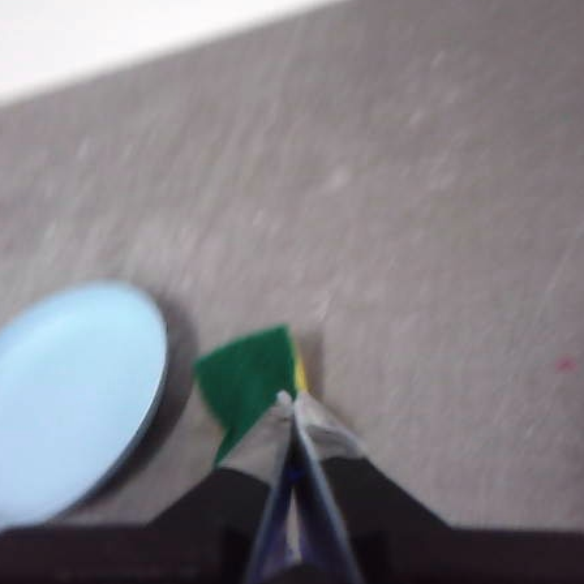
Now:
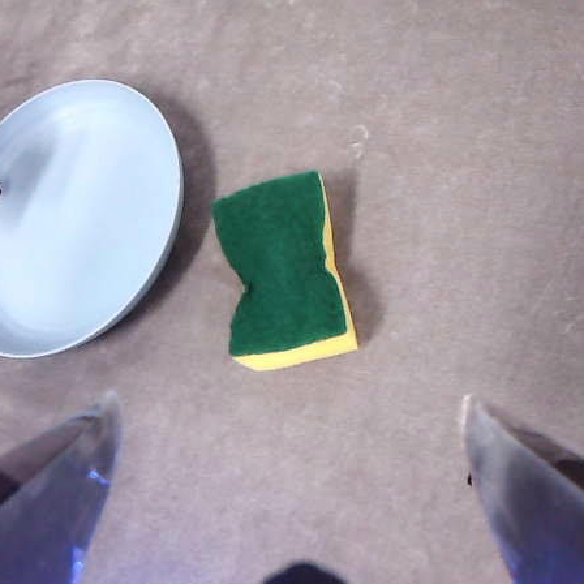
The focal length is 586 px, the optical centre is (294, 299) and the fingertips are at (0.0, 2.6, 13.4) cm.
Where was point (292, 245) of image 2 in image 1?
[267, 386]
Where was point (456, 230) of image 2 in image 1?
[414, 363]
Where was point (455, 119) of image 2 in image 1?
[399, 281]
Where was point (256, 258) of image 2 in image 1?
[234, 403]
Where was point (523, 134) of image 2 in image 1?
[456, 285]
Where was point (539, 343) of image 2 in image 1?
[507, 448]
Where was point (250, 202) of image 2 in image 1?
[227, 357]
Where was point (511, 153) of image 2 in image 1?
[449, 299]
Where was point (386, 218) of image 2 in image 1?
[352, 361]
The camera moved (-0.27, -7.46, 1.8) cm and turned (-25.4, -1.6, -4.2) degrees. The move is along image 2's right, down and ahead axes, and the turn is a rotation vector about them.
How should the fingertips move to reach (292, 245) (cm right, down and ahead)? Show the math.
Match in image 1: (267, 386)
Lens distortion: small
Corrected for the turn = (267, 386) rotated by (25.4, 1.6, 4.2) degrees = (286, 119)
Shift in y = 119 − 245 = -126 px
Pixels from centre = 119 − 299 = -180 px
Depth = (focal length × move down − pixels from centre × move ahead) / shift = (586 × (-7.46) − (-180) × 1.8) / (-126) = (-4371.56 − (-324)) / (-126) = -4047.56 / (-126) = 32.1 cm
Right of the camera = (x − centre x) × depth / focal length = (292 − 294) × 32.1 / 586 = -0.1 cm
Down from the camera = (y − centre y) × depth / focal length = (245 − 299) × 32.1 / 586 = -3.0 cm
From the fingertips = (right, down, depth) − fingertips = (-0.1, -3.0, 32.1) − (0.0, 2.6, 13.4) = (-0.1, -5.6, 18.7) cm
Between the fingers? no
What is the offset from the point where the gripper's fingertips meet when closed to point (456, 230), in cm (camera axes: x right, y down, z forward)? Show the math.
Match in image 1: (414, 363)
Lens distortion: small
Corrected for the turn = (414, 363) rotated by (25.4, 1.6, 4.2) degrees = (442, 105)
Shift in y = 105 − 230 = -125 px
Pixels from centre = 105 − 299 = -194 px
Depth = (focal length × move down − pixels from centre × move ahead) / shift = (586 × (-7.46) − (-194) × 1.8) / (-125) = (-4371.56 − (-349.2)) / (-125) = -4022.36 / (-125) = 32.2 cm
Right of the camera = (x − centre x) × depth / focal length = (456 − 294) × 32.2 / 586 = 8.9 cm
Down from the camera = (y − centre y) × depth / focal length = (230 − 299) × 32.2 / 586 = -3.8 cm
From the fingertips = (right, down, depth) − fingertips = (8.9, -3.8, 32.2) − (0.0, 2.6, 13.4) = (8.9, -6.4, 18.8) cm
Between the fingers? no
